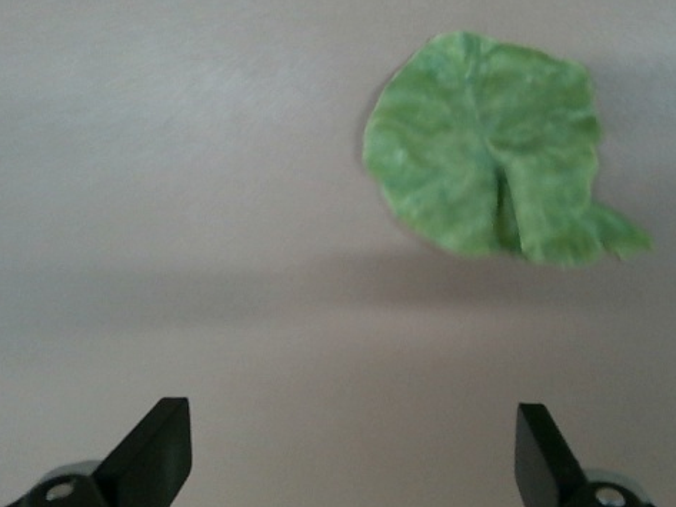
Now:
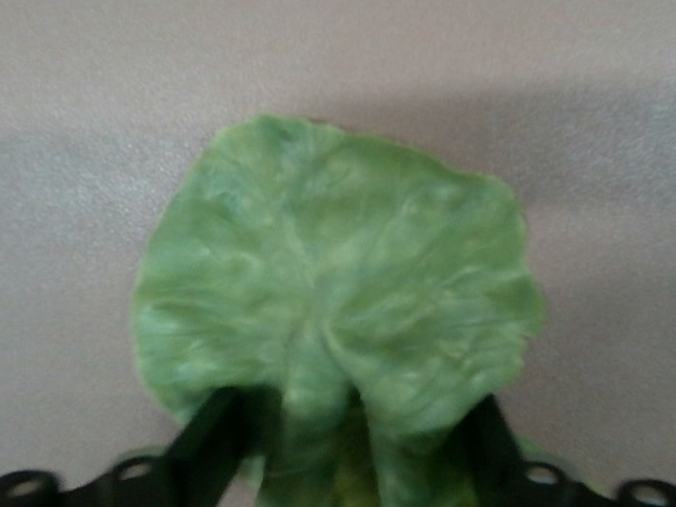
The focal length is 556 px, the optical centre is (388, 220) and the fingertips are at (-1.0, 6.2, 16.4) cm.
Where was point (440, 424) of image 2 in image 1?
[548, 184]
